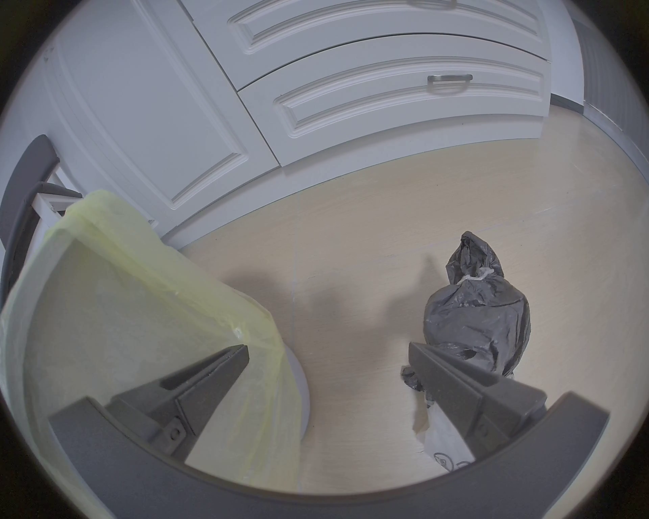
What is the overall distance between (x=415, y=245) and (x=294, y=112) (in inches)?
12.62

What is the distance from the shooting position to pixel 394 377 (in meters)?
0.160

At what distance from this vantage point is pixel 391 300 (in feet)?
0.686

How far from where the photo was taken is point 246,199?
1.422 ft

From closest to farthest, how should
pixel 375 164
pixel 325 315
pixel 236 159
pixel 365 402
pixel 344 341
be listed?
pixel 365 402
pixel 344 341
pixel 325 315
pixel 236 159
pixel 375 164

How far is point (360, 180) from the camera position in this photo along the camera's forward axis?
1.199ft

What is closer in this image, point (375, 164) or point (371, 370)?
point (371, 370)

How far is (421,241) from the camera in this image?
23.5 centimetres

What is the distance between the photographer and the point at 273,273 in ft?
1.011

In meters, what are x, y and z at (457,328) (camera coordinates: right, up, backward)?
(0.075, -0.039, -0.080)

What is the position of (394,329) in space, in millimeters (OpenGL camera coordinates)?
(82, -82, -190)

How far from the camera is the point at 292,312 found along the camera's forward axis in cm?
25.3

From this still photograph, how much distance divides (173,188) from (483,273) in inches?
24.10

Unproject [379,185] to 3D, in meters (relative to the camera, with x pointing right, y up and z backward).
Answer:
(0.112, 0.152, -0.335)

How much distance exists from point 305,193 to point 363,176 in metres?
0.143

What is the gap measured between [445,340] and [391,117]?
1.282 feet

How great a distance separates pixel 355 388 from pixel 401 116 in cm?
46.3

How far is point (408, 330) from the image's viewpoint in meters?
0.182

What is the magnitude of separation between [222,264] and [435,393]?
0.441 m

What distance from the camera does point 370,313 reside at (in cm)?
21.1

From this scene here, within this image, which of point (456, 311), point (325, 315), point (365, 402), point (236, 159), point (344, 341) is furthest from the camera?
point (236, 159)

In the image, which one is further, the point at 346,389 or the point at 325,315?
the point at 325,315

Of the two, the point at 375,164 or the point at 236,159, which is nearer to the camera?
the point at 236,159
